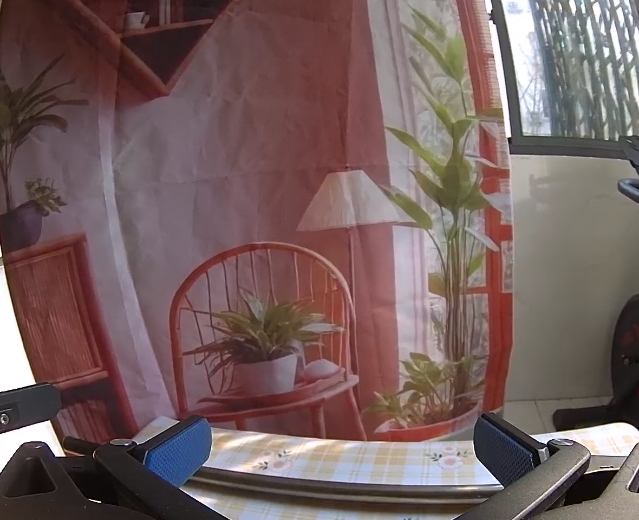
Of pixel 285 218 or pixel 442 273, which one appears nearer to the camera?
pixel 285 218

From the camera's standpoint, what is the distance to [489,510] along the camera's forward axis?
5.7 cm

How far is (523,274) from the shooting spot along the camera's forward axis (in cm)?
135.5

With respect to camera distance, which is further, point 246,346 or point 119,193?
point 246,346

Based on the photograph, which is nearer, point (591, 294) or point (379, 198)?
point (379, 198)

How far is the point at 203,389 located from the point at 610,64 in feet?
6.120

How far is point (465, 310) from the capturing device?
3.305ft

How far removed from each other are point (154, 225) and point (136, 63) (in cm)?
34.4

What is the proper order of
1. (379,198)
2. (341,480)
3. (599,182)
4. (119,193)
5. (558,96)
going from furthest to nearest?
1. (558,96)
2. (599,182)
3. (379,198)
4. (119,193)
5. (341,480)

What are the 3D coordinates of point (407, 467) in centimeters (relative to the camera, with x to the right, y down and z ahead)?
(13.1, 30.6, 53.7)

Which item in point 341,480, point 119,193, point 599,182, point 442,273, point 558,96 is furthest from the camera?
point 558,96

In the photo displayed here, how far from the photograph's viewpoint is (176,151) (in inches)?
29.39

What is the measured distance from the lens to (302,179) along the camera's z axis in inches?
32.69

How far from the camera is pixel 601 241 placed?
49.16 inches

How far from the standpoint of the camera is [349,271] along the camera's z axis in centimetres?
89.4

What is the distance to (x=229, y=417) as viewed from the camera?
0.845 m

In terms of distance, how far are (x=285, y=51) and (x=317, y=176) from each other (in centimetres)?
28.7

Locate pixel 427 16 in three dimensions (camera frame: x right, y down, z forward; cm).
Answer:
(25.9, -63.5, 87.6)

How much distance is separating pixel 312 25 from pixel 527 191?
37.92 inches

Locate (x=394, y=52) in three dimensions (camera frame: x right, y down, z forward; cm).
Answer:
(16.7, -49.8, 86.2)

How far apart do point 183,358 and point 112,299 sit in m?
0.196

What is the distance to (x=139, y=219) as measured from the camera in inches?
29.09

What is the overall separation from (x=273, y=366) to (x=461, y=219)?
57.7 cm
